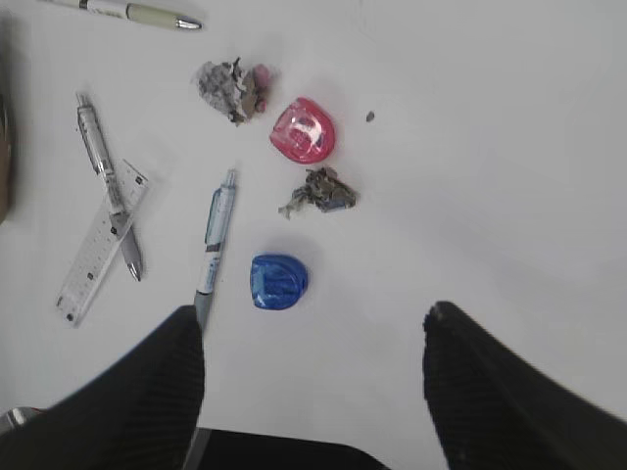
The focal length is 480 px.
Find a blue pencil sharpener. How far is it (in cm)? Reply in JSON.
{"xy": [279, 279], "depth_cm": 33.8}
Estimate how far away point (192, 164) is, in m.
0.36
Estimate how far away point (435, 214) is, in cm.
31.6
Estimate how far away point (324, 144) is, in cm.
31.1
